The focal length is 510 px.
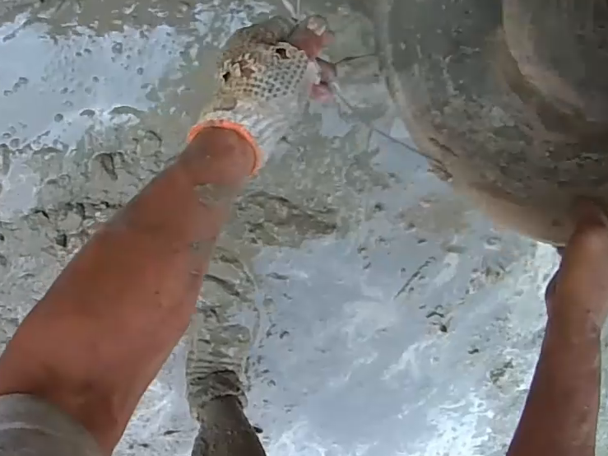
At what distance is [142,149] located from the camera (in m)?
0.571

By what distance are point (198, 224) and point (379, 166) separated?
37.6 cm

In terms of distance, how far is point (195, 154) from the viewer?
0.311m

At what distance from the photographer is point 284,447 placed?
812 mm

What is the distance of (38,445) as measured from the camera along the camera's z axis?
0.175 m

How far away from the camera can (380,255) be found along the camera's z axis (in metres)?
0.670

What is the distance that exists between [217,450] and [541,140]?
0.488 m

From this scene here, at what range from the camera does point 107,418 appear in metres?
0.237

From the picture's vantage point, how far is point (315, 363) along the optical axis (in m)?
0.736

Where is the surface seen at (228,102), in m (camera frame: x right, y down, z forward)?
(-0.048, -0.085, 0.334)

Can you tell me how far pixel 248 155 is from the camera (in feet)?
1.097

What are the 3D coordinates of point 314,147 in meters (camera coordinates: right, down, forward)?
(0.015, -0.095, 0.608)

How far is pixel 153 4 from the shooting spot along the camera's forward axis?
1.700 feet

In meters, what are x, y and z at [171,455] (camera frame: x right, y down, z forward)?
(-0.207, 0.385, 0.774)

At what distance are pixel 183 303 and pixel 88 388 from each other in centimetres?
8.0
